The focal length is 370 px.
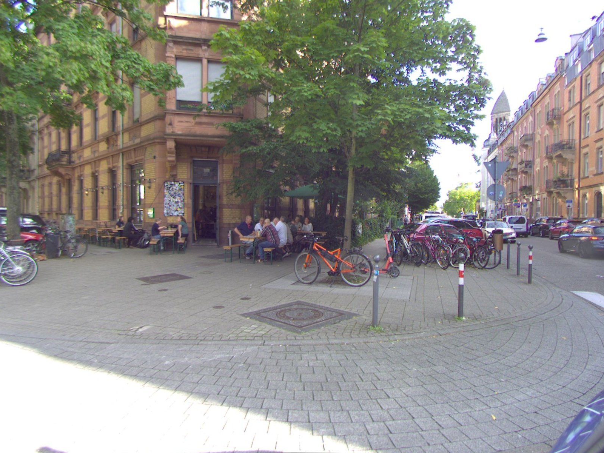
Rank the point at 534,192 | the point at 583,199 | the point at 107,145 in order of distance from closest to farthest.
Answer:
1. the point at 107,145
2. the point at 583,199
3. the point at 534,192

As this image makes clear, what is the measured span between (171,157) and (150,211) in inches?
109

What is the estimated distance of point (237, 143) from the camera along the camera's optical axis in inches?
572

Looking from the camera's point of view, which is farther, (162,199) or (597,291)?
(162,199)

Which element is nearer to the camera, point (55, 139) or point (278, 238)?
point (278, 238)

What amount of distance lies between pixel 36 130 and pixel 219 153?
77.8ft

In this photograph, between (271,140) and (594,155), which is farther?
(594,155)

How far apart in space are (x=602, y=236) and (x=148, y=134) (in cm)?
1912

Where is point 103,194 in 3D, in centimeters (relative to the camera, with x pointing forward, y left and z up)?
(1997, 1071, 168)

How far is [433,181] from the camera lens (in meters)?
70.3

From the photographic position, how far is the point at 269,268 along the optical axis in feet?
32.9

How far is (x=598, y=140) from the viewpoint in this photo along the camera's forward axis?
30828 mm

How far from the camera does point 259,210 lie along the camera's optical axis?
657 inches

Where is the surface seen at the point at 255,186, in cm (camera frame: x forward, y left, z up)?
(1339, 168, 137)

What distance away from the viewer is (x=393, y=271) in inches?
363

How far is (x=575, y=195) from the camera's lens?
35.0m

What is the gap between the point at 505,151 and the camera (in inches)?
2798

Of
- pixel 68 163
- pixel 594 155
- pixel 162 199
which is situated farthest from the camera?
pixel 594 155

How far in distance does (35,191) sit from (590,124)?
1881 inches

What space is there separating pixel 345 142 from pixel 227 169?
881cm

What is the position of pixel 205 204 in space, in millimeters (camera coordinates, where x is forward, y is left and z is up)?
(22243, 5810, 1297)

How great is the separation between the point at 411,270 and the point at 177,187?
10.1 meters

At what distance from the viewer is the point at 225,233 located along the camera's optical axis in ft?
52.4
